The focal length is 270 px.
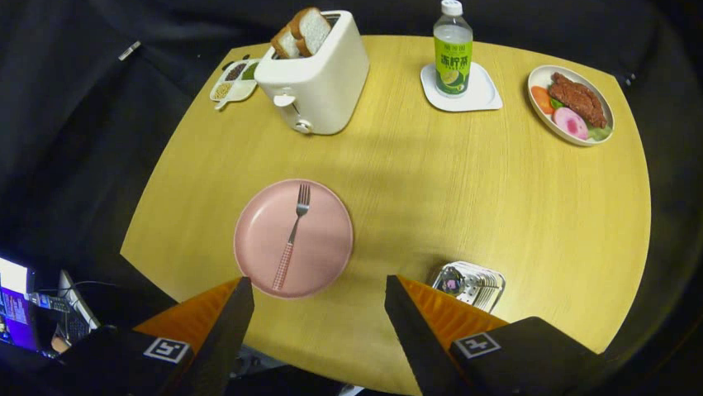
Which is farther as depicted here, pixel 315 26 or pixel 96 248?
pixel 96 248

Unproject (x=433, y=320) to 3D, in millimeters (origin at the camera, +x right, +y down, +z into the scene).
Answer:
(36, 61, 102)

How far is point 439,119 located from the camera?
1.396 feet

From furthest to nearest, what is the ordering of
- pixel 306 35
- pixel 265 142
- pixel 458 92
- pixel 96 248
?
pixel 96 248 > pixel 265 142 > pixel 458 92 > pixel 306 35

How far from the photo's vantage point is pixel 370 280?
368mm

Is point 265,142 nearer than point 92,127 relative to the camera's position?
Yes

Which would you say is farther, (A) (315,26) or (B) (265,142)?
(B) (265,142)

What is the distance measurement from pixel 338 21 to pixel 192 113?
0.515m

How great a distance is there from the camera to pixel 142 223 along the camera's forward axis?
531 mm

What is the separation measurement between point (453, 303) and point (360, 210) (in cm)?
30.0

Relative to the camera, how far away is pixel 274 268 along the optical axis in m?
0.405

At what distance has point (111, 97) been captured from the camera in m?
0.620

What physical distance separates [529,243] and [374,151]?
0.970 feet

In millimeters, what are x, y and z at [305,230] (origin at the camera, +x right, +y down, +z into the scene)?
(-71, 58, 417)

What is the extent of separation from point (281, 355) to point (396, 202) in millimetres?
334

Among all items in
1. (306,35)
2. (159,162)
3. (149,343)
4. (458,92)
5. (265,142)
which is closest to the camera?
(149,343)

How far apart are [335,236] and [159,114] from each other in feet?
3.195

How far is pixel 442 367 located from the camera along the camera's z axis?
0.240 feet

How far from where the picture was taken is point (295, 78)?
334 millimetres

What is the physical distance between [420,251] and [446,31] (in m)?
0.354

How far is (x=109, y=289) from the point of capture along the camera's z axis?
2.730ft

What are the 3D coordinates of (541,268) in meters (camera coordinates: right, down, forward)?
(0.270, 0.118, 0.301)

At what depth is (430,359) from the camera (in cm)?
8.3
